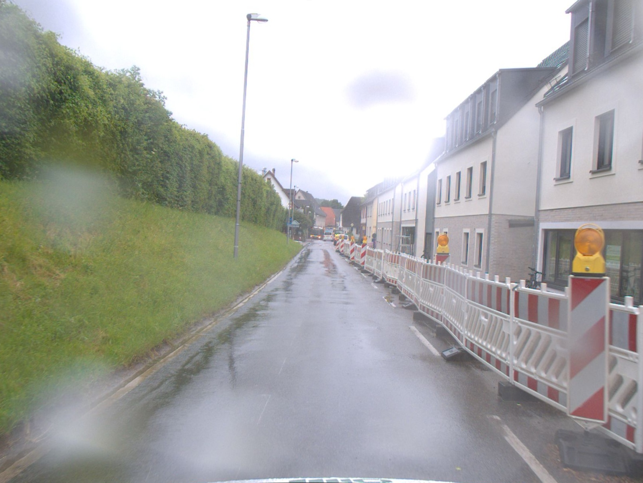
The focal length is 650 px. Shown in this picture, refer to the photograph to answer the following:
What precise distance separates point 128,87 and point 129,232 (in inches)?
326

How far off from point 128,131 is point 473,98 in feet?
59.7

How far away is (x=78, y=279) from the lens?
8.13 meters

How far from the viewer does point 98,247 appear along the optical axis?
1042cm

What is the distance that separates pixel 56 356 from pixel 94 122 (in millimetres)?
10687

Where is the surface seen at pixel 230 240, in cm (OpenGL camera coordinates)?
(-365, 6, -2602)

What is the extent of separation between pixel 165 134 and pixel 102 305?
50.3 ft

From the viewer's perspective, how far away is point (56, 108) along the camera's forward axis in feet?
46.6

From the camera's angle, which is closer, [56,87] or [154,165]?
[56,87]

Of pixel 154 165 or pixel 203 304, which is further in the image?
pixel 154 165

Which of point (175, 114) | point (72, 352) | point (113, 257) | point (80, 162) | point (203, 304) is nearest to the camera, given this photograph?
point (72, 352)

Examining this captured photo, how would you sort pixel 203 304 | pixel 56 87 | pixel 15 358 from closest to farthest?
pixel 15 358 → pixel 203 304 → pixel 56 87

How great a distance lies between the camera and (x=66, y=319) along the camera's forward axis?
6.95m

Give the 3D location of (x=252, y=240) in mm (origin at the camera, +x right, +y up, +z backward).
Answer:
(-3458, 40, -32321)

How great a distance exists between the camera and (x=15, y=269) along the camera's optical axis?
292 inches

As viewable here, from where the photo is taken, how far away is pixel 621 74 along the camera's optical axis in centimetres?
1520

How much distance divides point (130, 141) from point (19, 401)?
15.6m

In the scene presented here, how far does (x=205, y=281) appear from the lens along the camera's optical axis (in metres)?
14.3

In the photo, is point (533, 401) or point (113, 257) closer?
point (533, 401)

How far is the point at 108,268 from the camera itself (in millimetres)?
9969

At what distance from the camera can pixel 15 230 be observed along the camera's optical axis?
8.10 m

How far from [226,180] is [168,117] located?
1496cm

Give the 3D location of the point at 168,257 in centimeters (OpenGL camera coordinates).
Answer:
(-326, -33, -1374)
